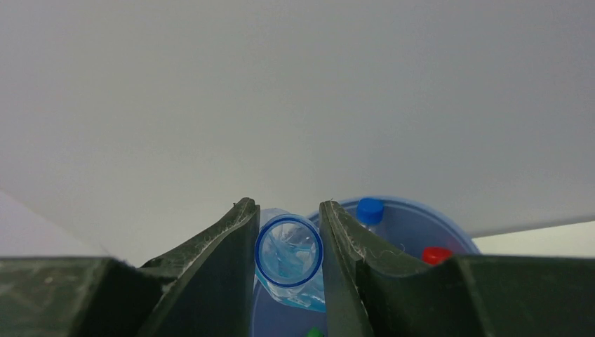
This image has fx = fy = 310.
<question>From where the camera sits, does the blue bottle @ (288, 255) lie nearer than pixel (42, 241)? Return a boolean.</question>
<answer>True</answer>
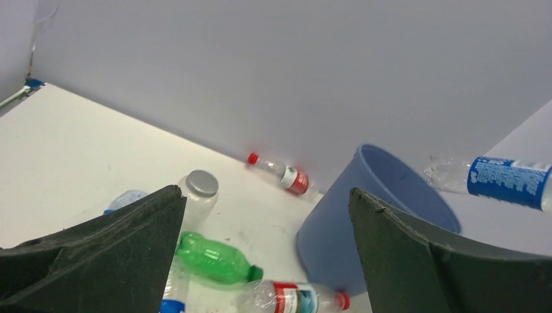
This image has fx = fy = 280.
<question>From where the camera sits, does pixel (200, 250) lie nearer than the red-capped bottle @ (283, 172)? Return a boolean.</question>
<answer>True</answer>
